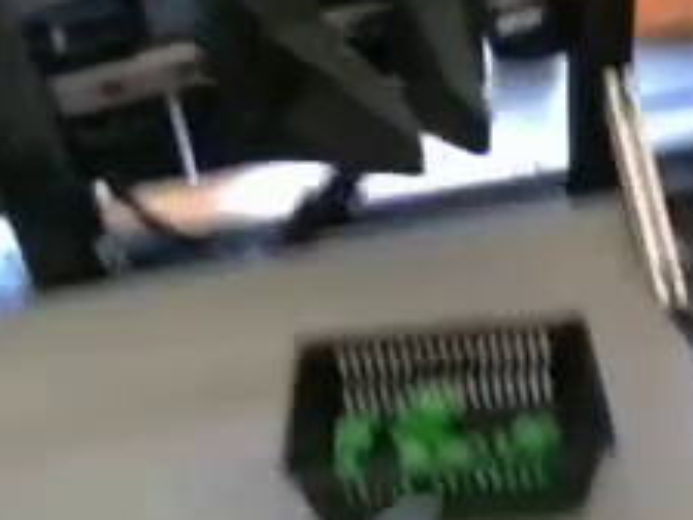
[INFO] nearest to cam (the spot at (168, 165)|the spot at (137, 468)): The spot at (168, 165).
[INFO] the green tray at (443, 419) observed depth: 53.4 cm.
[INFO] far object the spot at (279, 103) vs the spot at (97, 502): The spot at (97, 502).
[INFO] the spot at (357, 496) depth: 48.8 cm.
